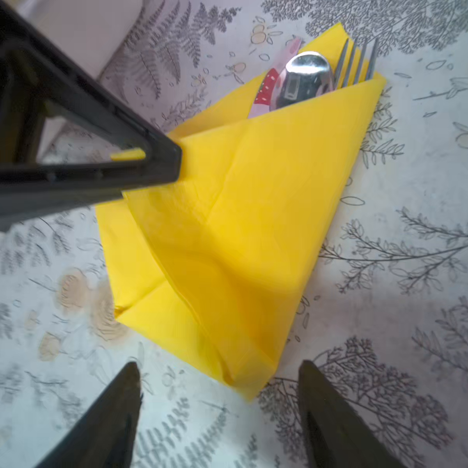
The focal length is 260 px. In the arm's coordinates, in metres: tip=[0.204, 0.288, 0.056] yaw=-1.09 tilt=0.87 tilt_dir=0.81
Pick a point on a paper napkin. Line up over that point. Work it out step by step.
Paper napkin: at (234, 226)
Where the gripper would land: (247, 362)
Offset right in the image ~ 0.006 m (as if seen from straight overhead; perspective puts the point's pixel left of the landing spot)
Offset up in the image ~ 0.057 m
Image right, in the arm's axes = (cos(yaw), sin(yaw)) = (cos(-1.09), sin(-1.09)) = (0.462, -0.887)
Image up, in the arm's axes = (-sin(yaw), cos(yaw)) = (0.887, 0.462)
Move = offset right * image right + offset up * image up = 0.006 * (0.462, -0.887) + 0.057 * (0.887, 0.462) = (0.053, 0.021) m
Target = tip + move = (0.204, 0.288) + (0.053, 0.021) = (0.257, 0.309) m
Distance to move = sqrt(0.053**2 + 0.021**2) = 0.057 m
Lined up before moving (within 0.02 m)? 0.057 >= 0.02, so no
